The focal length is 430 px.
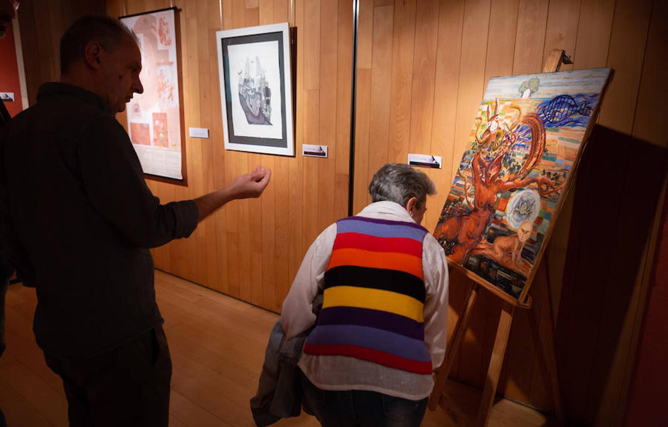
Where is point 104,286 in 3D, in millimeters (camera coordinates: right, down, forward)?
(-650, 208, 1226)

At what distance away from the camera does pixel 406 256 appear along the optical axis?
1.35 meters

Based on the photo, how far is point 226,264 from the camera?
3588 mm

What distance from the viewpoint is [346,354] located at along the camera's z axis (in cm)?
132

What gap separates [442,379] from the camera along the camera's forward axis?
200cm

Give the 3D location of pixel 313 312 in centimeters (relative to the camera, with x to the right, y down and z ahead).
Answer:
(-7, 35, 153)

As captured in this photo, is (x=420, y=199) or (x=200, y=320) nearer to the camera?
(x=420, y=199)

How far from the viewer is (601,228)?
199 cm

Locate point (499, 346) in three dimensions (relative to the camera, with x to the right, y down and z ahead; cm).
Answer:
(68, 55, 178)

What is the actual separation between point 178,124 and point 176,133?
0.09 metres

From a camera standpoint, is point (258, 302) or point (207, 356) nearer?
point (207, 356)

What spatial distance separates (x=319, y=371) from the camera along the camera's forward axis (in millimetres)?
1337

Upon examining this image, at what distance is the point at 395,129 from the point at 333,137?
0.45m

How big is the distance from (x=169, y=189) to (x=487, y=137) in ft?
9.53

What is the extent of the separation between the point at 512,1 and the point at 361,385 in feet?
6.12

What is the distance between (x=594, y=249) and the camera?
6.63 feet

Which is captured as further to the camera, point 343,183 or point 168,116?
point 168,116

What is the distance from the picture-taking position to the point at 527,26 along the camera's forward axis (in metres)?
2.03

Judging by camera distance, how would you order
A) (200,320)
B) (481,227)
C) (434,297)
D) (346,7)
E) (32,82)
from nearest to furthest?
(434,297) < (481,227) < (346,7) < (200,320) < (32,82)

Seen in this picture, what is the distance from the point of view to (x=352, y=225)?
143 cm

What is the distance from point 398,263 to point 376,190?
391 mm

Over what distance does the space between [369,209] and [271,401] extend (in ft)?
2.50

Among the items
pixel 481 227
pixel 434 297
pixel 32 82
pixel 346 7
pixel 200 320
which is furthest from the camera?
pixel 32 82
